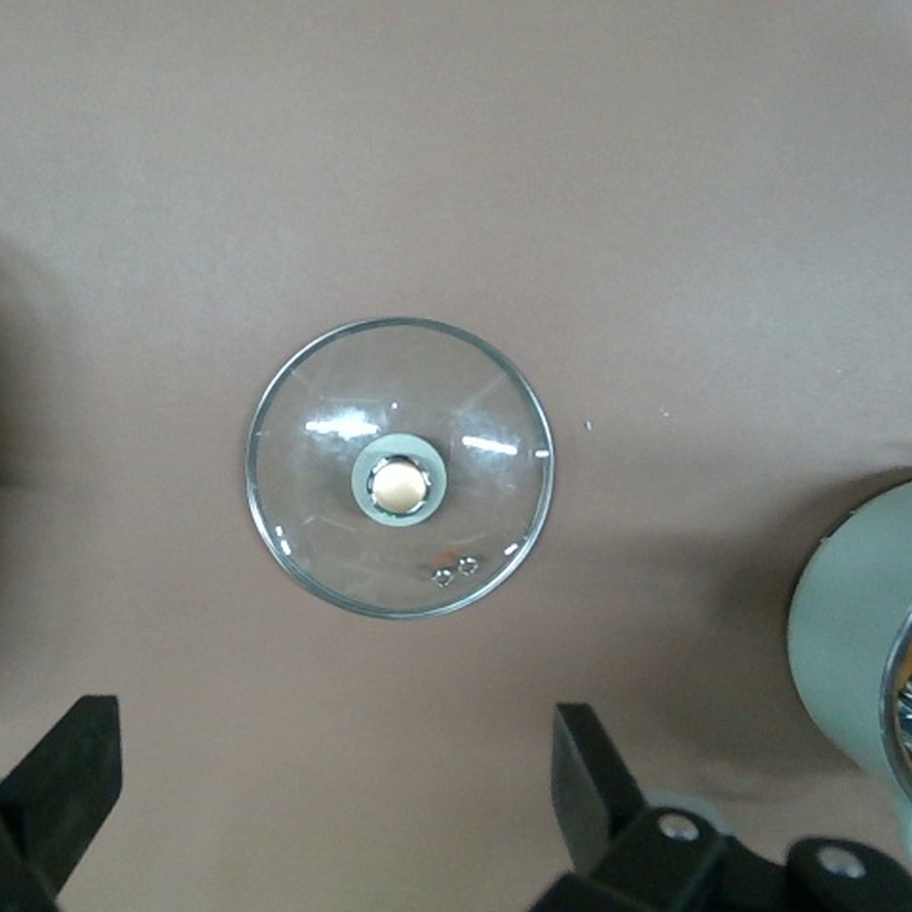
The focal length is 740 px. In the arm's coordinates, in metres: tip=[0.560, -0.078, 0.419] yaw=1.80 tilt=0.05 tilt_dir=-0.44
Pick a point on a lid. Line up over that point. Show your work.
Lid: at (399, 468)
Spot straight below the gripper: (384, 489)
Gap right in the image ≈ 0.012 m
Gap up in the image ≈ 0.015 m
Image right, in the arm's axes = (cos(yaw), sin(yaw)) = (cos(1.80), sin(1.80)) = (-0.227, 0.974)
Image up, in the arm's axes = (-sin(yaw), cos(yaw)) = (-0.974, -0.227)
Move = gap right · image right + gap up · image up = 0.012 · (-0.227, 0.974) + 0.015 · (-0.974, -0.227) = (-0.017, 0.008) m
New position = tip + move = (0.560, -0.078) + (-0.017, 0.008) = (0.543, -0.070) m
Distance to move = √((-0.017)² + 0.008²) = 0.019 m
Lined up to begin with (within 0.02 m)? 0.019 < 0.02, so yes
